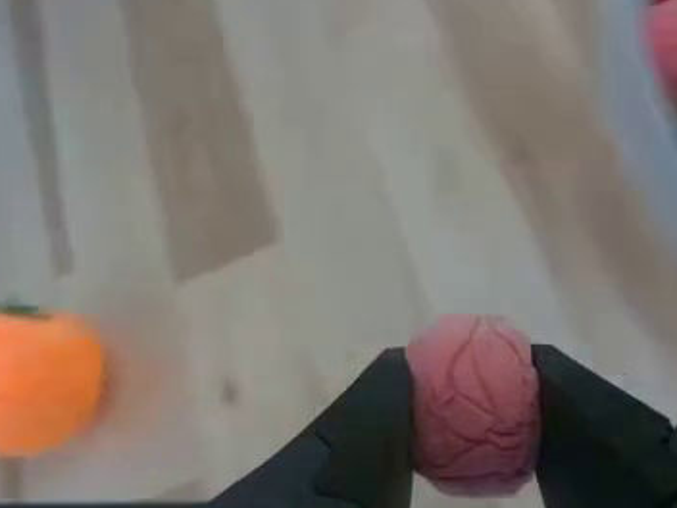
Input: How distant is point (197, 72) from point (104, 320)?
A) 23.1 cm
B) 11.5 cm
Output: B)
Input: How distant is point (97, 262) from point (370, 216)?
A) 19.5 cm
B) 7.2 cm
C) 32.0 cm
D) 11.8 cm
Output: D)
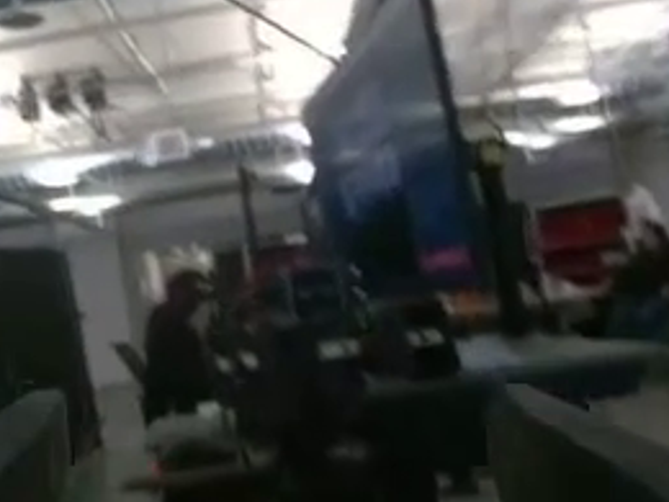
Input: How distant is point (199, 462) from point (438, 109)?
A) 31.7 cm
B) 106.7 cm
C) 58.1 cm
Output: C)
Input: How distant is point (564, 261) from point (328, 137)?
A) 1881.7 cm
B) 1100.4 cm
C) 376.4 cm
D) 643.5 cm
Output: C)
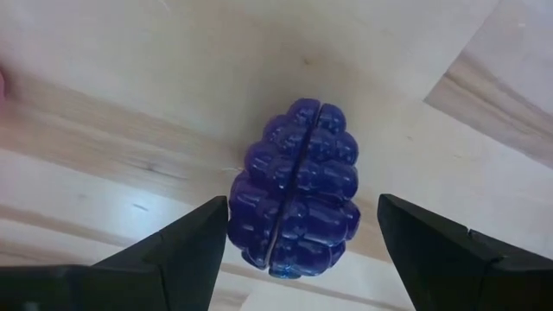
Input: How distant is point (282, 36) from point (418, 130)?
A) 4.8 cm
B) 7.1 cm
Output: B)
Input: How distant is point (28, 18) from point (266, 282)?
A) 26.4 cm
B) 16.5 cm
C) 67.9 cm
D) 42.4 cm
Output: B)
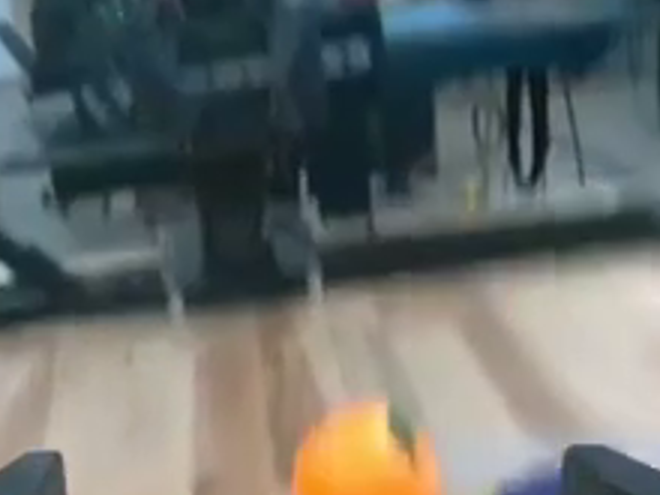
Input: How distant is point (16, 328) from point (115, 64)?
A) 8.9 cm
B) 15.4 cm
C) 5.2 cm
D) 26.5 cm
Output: D)
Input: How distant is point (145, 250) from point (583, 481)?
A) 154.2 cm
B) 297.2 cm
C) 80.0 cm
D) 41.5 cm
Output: C)
